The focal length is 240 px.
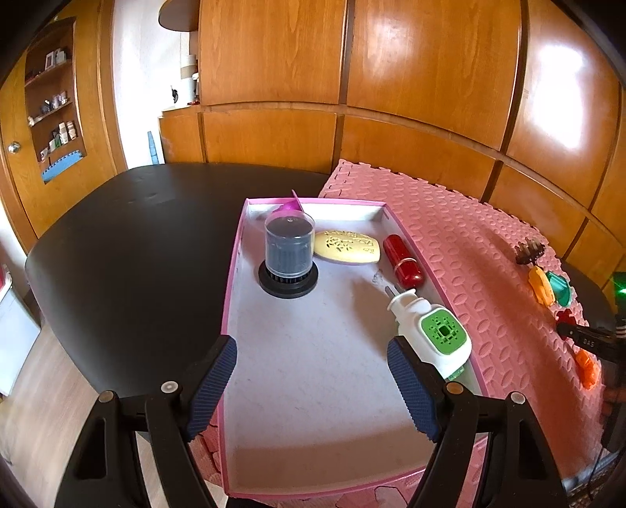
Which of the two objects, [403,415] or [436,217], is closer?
[403,415]

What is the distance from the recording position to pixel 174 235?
0.336 meters

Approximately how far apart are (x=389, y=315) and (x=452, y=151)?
1.436 feet

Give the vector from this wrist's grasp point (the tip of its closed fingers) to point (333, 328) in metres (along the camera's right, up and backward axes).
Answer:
(0.019, -0.013, -0.068)

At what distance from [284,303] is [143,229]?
32.9 cm

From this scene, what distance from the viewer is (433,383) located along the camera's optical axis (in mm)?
73

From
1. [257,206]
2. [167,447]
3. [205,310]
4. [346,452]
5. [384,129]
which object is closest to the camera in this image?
[167,447]

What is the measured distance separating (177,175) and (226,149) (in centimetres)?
15.2

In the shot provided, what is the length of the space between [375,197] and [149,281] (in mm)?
370

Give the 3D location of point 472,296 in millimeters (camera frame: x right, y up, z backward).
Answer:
(194, -30, -243)

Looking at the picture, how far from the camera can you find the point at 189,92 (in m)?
0.540

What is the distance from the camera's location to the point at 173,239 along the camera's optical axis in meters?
0.328

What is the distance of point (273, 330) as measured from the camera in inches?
7.56

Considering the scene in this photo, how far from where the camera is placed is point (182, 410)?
0.060 metres

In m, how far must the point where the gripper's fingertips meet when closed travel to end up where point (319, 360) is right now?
0.058

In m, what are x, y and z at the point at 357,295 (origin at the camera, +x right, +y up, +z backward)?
(0.043, -0.023, -0.226)

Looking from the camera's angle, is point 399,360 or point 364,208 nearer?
point 399,360

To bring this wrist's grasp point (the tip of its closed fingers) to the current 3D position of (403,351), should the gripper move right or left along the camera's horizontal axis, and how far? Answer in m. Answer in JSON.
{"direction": "right", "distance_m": 0.040}

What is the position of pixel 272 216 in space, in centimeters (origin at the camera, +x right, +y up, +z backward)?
(-3.3, 4.6, -19.6)

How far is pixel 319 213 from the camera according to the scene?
1.002 ft

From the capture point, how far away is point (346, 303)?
0.718 ft

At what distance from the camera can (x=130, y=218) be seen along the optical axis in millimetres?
384

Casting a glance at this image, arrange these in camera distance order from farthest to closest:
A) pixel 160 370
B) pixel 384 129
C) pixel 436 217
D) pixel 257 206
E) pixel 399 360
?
1. pixel 384 129
2. pixel 436 217
3. pixel 257 206
4. pixel 160 370
5. pixel 399 360

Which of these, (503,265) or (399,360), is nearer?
(399,360)

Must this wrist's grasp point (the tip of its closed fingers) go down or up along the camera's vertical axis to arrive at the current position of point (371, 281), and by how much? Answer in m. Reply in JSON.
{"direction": "up", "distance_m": 0.025}

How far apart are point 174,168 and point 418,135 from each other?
0.650 metres
